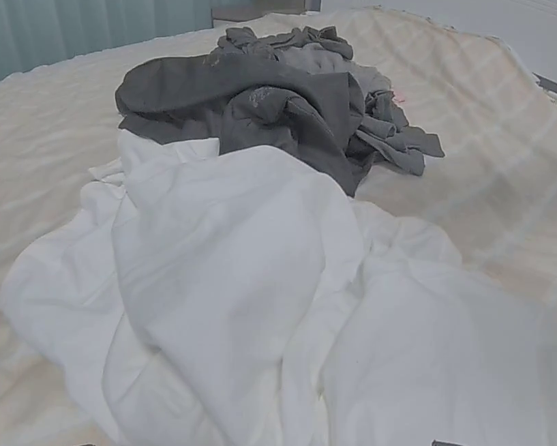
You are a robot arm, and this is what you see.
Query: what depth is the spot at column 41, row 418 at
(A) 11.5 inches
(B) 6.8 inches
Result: B
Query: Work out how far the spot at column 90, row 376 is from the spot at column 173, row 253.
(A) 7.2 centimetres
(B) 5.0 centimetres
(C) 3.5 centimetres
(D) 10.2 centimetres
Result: D
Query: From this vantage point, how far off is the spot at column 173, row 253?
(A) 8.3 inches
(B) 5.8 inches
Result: A
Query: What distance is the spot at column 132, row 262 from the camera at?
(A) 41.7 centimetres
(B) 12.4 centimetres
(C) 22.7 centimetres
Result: C
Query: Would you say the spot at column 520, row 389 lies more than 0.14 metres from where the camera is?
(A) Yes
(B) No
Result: A
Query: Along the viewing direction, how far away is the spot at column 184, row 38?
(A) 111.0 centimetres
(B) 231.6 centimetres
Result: A
